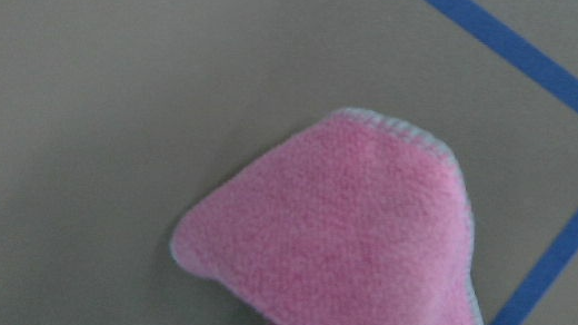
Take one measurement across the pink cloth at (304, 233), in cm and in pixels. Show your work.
Real size ≈ 10.0 cm
Edge pixels: (175, 233), (472, 233)
Size in pixels = 472 - 175 = 297 px
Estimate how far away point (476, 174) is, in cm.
19.0
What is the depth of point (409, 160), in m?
0.17
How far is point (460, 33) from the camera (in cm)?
18.5
